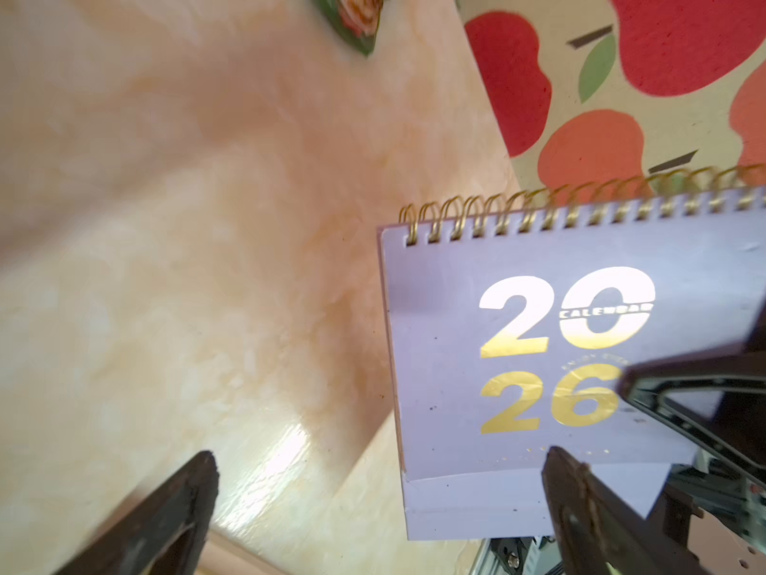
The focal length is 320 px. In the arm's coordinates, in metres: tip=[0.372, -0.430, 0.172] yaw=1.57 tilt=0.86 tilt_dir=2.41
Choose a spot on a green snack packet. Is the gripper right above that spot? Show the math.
Green snack packet: pixel (347, 22)
Where the gripper would land: (239, 391)
Gap right in the image ≈ 0.064 m
Gap up in the image ≈ 0.267 m
Image right, in the arm's axes = (cos(yaw), sin(yaw)) = (cos(1.57), sin(1.57)) = (0.001, 1.000)
Image up, in the arm's axes = (-sin(yaw), cos(yaw)) = (-1.000, 0.001)
Move = gap right × image right + gap up × image up = 0.064 × (0.001, 1.000) + 0.267 × (-1.000, 0.001) = (-0.267, 0.064) m
Goal = tip + move = (0.372, -0.430) + (-0.267, 0.064) = (0.105, -0.366) m
Distance to move = √((-0.267)² + 0.064²) = 0.275 m
Lined up (within 0.02 m)? 0.275 ≥ 0.02, so no
